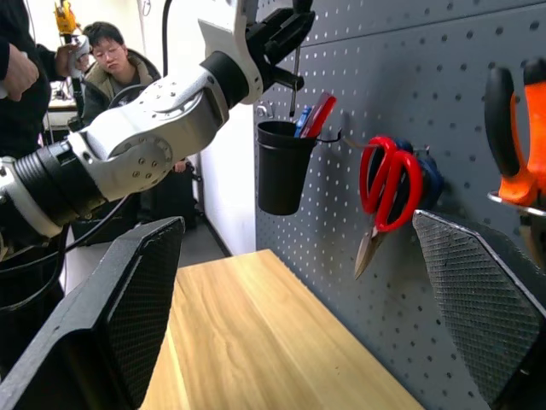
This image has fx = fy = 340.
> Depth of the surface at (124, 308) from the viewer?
Approximately 0.065 m
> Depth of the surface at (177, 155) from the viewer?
Approximately 0.276 m
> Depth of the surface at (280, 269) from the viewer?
Approximately 0.676 m
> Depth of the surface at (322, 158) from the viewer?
Approximately 0.508 m
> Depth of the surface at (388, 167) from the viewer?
Approximately 0.318 m
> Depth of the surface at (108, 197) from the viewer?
Approximately 0.260 m
